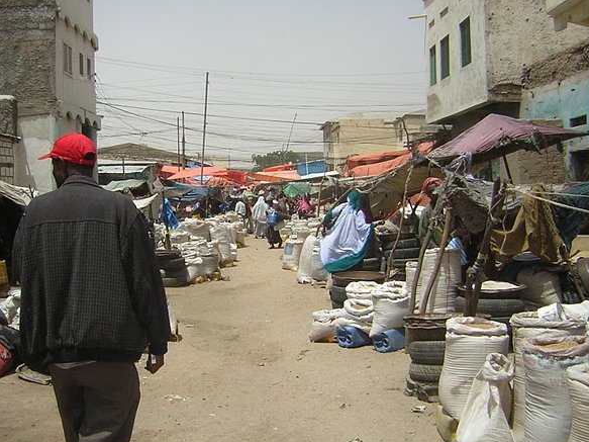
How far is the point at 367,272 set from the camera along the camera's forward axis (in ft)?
36.0

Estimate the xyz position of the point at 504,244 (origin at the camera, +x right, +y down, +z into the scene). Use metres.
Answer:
(2.31, 0.26, 7.40)

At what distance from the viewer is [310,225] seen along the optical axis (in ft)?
60.2

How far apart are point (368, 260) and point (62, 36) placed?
17.5 m

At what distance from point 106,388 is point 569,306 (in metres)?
4.21

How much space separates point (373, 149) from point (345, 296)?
50855 millimetres

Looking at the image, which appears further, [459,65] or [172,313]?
[459,65]

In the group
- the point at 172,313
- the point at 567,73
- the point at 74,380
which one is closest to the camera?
the point at 74,380

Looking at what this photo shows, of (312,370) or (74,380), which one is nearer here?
(74,380)

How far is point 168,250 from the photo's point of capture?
50.0 ft

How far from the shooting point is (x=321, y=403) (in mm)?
6219

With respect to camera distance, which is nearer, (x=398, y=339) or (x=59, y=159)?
(x=59, y=159)

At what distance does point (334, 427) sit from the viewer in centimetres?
552

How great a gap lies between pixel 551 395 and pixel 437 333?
7.52 ft

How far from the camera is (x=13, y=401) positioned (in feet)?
20.8

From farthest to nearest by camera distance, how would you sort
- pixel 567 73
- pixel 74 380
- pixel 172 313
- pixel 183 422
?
pixel 567 73 > pixel 172 313 > pixel 183 422 > pixel 74 380

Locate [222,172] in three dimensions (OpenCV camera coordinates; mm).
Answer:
(-4374, -2956, 40849)

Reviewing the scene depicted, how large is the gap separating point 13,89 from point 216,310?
627 inches

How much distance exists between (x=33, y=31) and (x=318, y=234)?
14.3 meters

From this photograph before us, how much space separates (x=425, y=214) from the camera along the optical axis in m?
10.5

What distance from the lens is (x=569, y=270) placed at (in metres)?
7.60

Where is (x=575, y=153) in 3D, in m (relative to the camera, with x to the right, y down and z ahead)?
(6.13, -1.48, 14.69)

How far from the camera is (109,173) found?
120 ft
